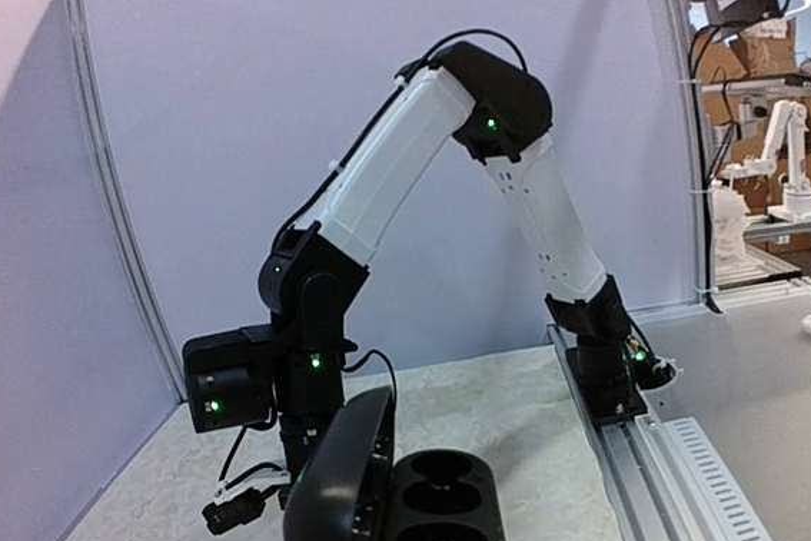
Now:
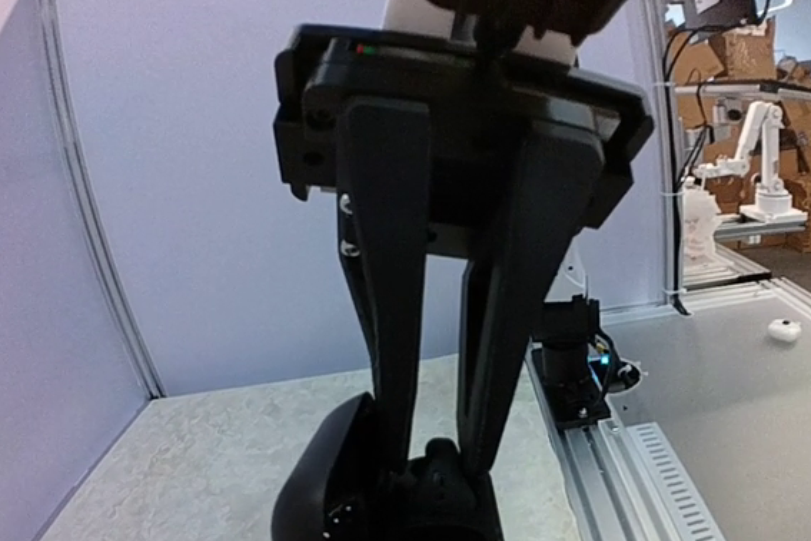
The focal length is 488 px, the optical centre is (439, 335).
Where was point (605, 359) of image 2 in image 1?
[640, 356]
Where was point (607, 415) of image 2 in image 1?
[643, 411]
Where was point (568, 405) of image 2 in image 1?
[604, 402]
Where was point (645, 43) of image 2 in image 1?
[670, 40]
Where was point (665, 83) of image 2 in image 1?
[691, 80]
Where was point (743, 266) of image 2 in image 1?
[773, 266]
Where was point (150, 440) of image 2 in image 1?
[180, 442]
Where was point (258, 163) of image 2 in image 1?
[289, 166]
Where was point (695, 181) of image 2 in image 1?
[723, 182]
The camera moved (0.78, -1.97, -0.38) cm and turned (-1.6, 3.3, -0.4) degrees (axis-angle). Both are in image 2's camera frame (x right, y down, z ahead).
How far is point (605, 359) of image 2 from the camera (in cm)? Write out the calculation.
In image 1: (640, 356)
Lens distortion: too large to triangulate
Estimated depth: about 66.6 cm
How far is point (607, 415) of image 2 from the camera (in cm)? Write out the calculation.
In image 1: (643, 411)
Lens distortion: too large to triangulate
Estimated depth: about 56.0 cm
